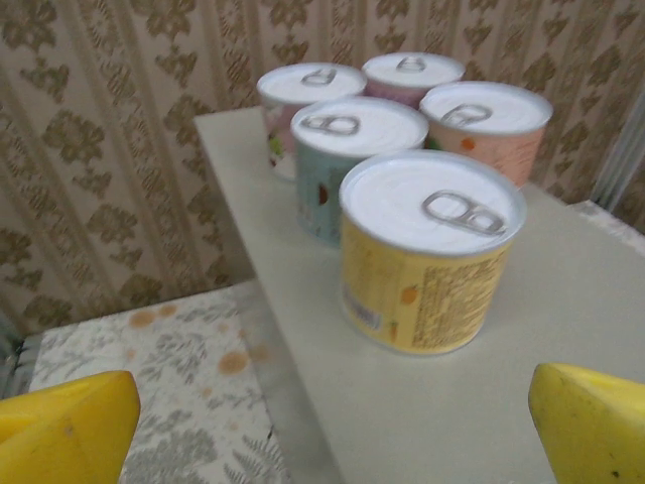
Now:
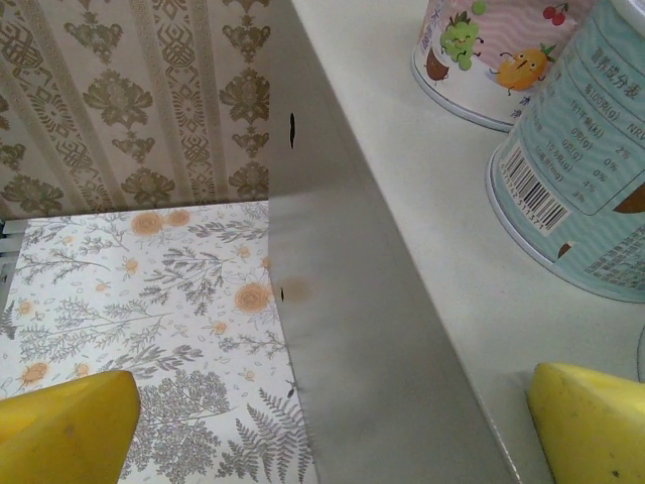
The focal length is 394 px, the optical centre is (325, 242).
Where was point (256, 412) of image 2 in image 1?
[241, 456]
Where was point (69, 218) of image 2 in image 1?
[77, 324]
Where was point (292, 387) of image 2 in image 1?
[271, 430]
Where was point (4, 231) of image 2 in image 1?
[24, 345]
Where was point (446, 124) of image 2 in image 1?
[280, 189]
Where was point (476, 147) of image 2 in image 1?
[295, 197]
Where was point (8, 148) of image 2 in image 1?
[30, 274]
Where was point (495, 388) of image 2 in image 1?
[277, 294]
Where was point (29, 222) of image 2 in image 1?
[45, 333]
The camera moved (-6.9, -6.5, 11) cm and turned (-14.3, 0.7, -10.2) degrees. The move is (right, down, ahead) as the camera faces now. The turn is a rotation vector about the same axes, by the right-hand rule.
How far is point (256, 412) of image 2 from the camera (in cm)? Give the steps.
In image 1: (241, 456)
Lens distortion: small
Corrected for the turn = (241, 456) rotated by (14.3, -0.7, 10.2) degrees = (219, 326)
Disparity in y = 326 - 412 = -86 px
Pixels from centre = 326 - 242 = 84 px
Depth = (focal length · move down - pixels from centre · move ahead) / disparity = (394 · (-6.5) - 84 · 11) / (-86) = (-2561 - 924) / (-86) = -3485 / (-86) = 40.5 cm
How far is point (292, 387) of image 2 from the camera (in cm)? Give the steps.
In image 1: (271, 430)
Lens distortion: small
Corrected for the turn = (271, 430) rotated by (14.3, -0.7, 10.2) degrees = (249, 309)
Disparity in y = 309 - 387 = -78 px
Pixels from centre = 309 - 242 = 67 px
Depth = (focal length · move down - pixels from centre · move ahead) / disparity = (394 · (-6.5) - 67 · 11) / (-78) = (-2561 - 737) / (-78) = -3298 / (-78) = 42.3 cm
